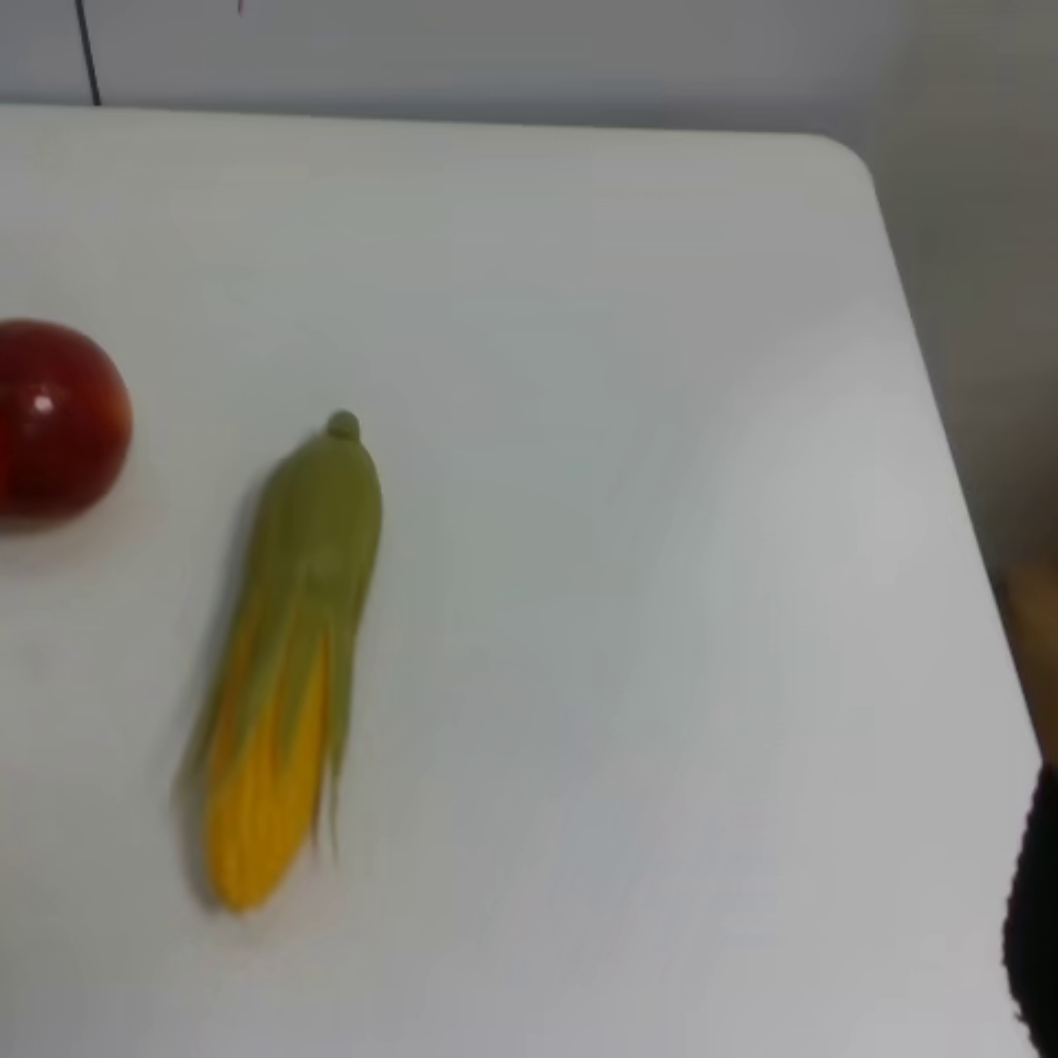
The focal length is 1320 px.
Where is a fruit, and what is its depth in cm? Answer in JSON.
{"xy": [23, 417], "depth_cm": 47.5}
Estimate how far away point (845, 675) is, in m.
0.521
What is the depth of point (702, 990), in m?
0.453
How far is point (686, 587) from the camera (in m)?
0.538
